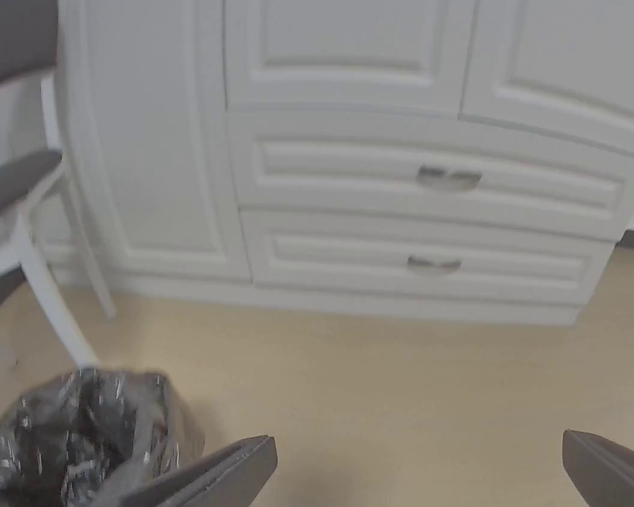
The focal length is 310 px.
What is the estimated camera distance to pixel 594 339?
1.790 ft

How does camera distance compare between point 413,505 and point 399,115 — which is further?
point 399,115

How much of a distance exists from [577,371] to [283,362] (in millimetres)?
639

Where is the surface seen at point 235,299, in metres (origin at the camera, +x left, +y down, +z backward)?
(0.204, 0.110, -0.786)

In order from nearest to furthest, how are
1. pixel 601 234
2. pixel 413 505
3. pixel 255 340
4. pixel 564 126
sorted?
pixel 413 505, pixel 564 126, pixel 601 234, pixel 255 340

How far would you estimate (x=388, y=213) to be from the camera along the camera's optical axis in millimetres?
566

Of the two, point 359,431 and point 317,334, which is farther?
point 317,334

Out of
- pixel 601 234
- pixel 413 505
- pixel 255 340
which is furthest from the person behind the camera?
pixel 255 340

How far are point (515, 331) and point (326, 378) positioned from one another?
45.6 cm

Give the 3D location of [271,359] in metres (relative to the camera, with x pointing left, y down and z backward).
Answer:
(0.099, 0.214, -0.633)

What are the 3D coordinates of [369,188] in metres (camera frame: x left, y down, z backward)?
(-0.090, -0.117, -0.551)

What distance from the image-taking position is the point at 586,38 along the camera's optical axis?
0.32 metres

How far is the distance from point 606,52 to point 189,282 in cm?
99.3

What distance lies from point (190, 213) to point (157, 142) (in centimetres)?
15.7

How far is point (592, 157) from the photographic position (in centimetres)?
40.1

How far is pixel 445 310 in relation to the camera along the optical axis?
0.66 metres

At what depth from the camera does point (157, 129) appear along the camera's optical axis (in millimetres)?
596

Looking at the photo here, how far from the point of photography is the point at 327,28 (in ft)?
1.45

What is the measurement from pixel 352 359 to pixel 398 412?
15.1 centimetres

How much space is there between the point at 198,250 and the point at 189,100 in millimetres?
318

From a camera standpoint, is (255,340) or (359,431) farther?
(255,340)

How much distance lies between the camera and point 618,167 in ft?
1.27

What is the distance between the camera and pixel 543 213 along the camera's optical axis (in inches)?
18.78
